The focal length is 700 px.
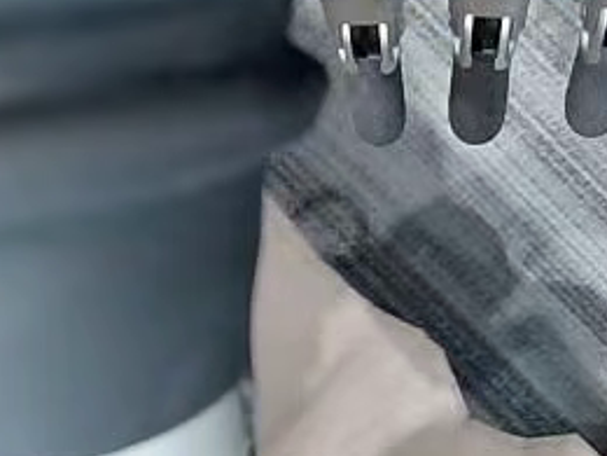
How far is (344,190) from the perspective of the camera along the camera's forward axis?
0.649m

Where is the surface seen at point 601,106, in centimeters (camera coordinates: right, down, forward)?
(6.8, -2.8, 15.5)

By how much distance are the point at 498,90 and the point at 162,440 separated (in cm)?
13.3

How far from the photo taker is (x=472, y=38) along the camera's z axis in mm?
153

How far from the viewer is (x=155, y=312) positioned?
5.7 centimetres

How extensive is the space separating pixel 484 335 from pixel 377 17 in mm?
516

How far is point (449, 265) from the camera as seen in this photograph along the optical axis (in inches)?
24.55

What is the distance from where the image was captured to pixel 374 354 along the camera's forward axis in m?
0.339

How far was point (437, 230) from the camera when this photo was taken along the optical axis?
0.625m

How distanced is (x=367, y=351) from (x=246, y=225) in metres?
0.286

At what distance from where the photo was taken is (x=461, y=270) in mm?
621

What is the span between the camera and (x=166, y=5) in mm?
51

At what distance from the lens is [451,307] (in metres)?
0.625

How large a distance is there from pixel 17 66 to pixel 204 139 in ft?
0.040

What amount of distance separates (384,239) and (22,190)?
59.7 cm

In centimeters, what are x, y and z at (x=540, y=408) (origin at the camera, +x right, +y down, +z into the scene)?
(21.4, 16.3, 60.6)

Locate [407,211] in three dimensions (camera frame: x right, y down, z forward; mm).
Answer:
(94, -15, 632)
